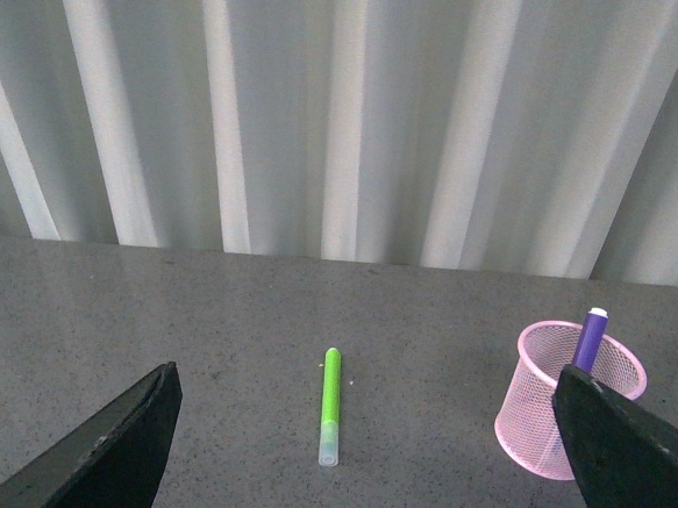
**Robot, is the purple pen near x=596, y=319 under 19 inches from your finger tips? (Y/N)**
Y.

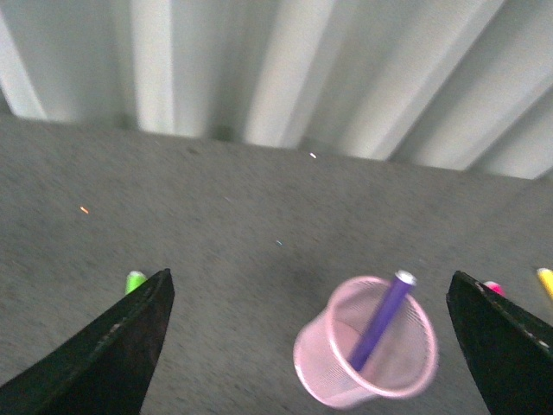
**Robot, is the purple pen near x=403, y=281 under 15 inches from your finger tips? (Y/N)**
Y.

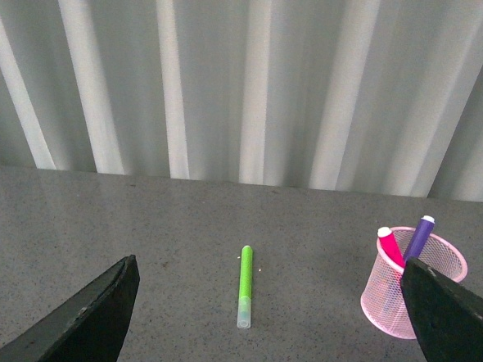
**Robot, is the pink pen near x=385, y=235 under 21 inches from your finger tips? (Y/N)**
Y.

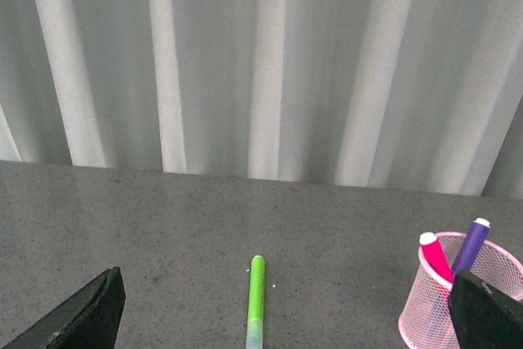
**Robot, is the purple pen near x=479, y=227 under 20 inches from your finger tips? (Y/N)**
Y.

